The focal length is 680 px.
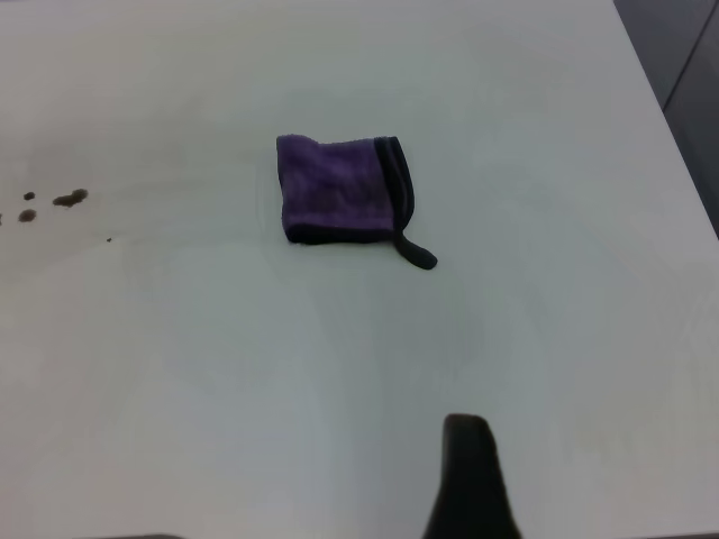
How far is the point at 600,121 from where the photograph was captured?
0.662 meters

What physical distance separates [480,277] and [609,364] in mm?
118

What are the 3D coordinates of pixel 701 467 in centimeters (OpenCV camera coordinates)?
(24.0, 13.3, 47.6)

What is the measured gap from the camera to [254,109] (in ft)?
2.197

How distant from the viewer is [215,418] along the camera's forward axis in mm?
494

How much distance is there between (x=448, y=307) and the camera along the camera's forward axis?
0.546m

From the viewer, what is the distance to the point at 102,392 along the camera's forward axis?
50.5 cm

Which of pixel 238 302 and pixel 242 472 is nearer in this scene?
pixel 242 472

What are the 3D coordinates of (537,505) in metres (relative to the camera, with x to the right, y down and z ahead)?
(0.123, 0.155, 0.461)

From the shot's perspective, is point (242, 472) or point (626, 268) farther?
point (626, 268)

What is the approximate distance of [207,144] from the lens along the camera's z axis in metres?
0.644

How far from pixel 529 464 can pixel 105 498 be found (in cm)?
29.0

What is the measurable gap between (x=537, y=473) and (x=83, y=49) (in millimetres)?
601

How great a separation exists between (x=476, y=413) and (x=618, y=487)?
104 mm

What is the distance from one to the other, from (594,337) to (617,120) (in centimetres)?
24.5

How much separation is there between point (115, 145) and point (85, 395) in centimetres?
25.3

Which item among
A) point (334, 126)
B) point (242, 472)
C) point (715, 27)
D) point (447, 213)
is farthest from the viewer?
point (715, 27)

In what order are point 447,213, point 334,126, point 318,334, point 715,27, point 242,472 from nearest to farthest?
point 242,472 → point 318,334 → point 447,213 → point 334,126 → point 715,27

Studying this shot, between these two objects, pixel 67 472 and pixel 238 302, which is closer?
pixel 67 472

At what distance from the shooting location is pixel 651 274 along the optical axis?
565 millimetres

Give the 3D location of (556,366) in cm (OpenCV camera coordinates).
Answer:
(15.3, 6.9, 51.8)

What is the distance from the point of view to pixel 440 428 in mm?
491

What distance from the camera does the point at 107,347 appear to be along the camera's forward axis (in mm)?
526
